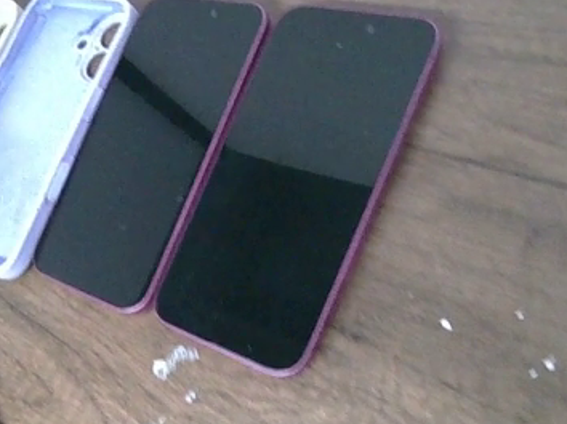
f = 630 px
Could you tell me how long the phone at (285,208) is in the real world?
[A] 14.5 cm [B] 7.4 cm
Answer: A
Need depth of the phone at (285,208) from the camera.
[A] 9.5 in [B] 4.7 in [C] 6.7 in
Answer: A
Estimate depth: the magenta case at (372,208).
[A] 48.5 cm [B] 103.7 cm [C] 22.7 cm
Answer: C
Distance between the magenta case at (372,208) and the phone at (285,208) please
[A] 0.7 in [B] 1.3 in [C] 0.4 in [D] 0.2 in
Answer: B
